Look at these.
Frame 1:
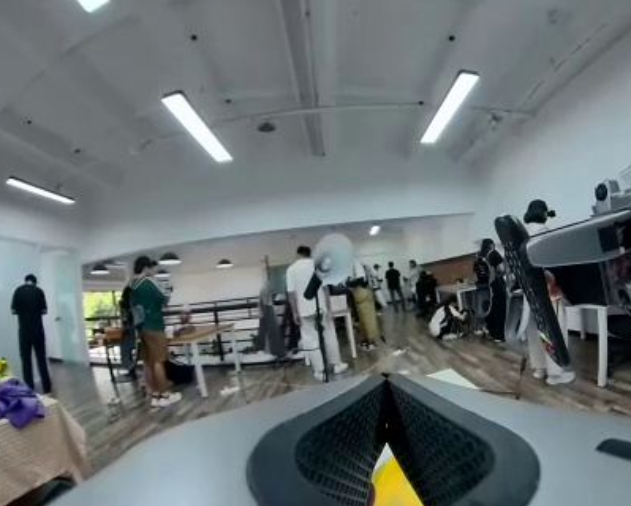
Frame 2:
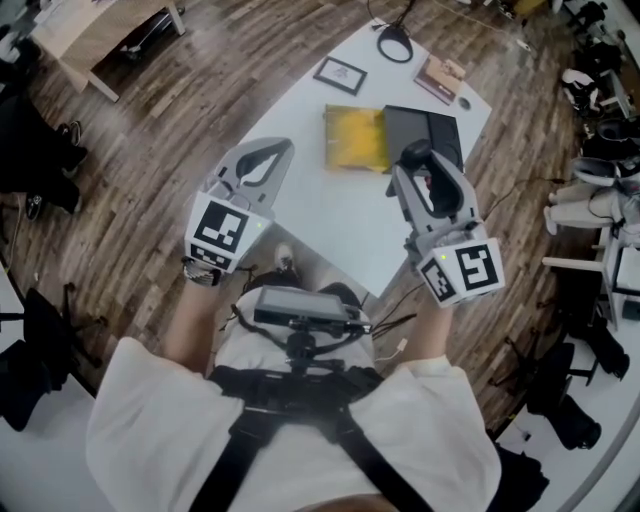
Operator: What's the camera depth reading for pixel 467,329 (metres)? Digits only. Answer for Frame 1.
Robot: 3.35
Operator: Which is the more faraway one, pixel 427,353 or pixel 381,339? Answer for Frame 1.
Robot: pixel 381,339
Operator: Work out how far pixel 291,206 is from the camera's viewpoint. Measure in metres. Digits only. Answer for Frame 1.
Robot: 3.97
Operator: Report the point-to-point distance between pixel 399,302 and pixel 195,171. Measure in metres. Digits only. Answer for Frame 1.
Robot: 4.90
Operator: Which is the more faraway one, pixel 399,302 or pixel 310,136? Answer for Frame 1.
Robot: pixel 399,302
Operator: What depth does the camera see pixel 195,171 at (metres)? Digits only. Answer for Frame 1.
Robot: 4.15
